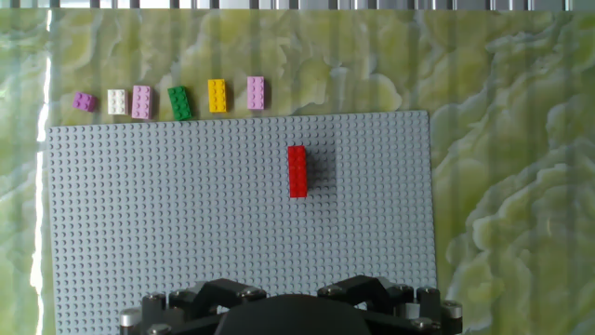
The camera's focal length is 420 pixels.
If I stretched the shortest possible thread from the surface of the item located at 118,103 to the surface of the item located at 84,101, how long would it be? Approximately 1.4 centimetres.
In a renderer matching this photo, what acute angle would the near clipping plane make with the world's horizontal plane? Approximately 1 degree.
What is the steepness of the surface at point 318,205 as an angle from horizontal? Approximately 1 degree.
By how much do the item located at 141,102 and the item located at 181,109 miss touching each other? Approximately 1.7 centimetres.
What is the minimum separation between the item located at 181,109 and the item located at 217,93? Approximately 1.8 centimetres.
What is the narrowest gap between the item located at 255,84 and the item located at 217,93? Approximately 2.2 centimetres.
